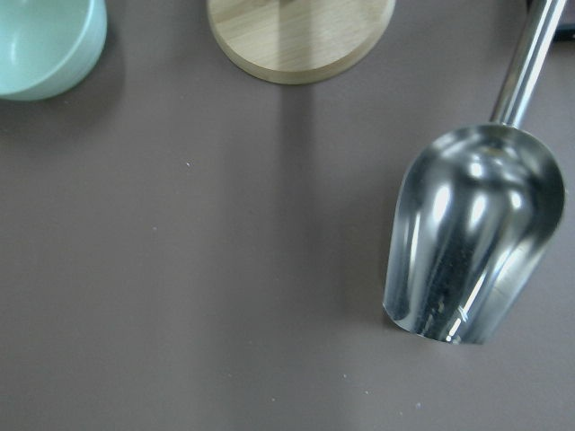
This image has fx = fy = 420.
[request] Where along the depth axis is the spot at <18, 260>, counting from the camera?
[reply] About 0.344m from the camera.
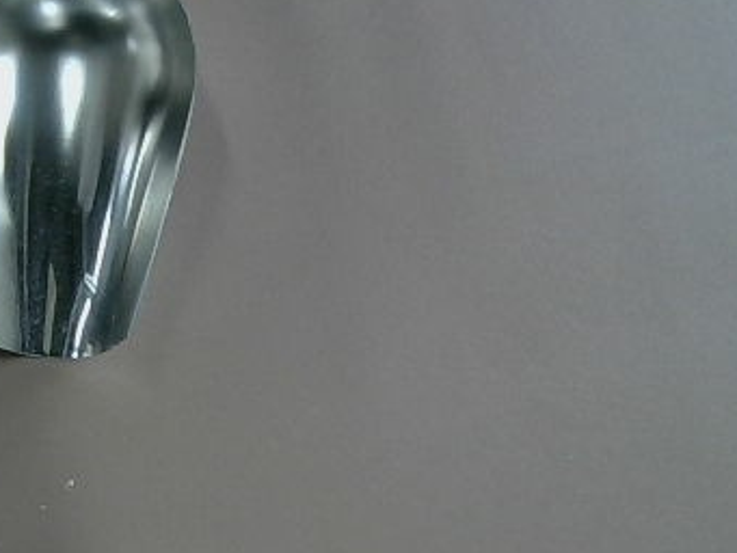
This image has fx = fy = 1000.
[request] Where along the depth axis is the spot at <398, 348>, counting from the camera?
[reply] About 0.370m from the camera.
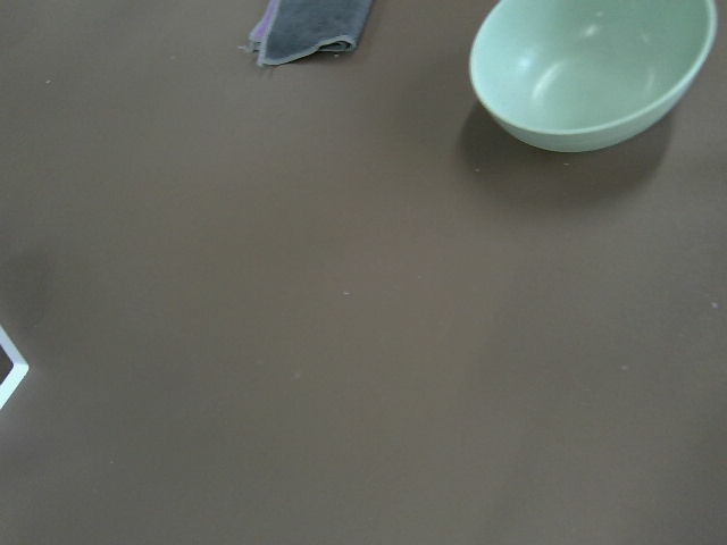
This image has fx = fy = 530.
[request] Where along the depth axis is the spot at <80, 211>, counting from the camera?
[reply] About 0.539m from the camera.
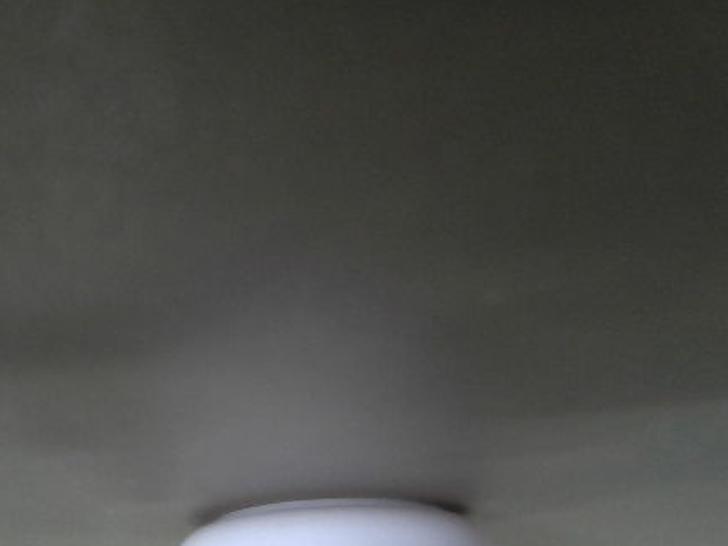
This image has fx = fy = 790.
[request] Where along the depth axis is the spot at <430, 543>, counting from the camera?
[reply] About 0.122m from the camera.
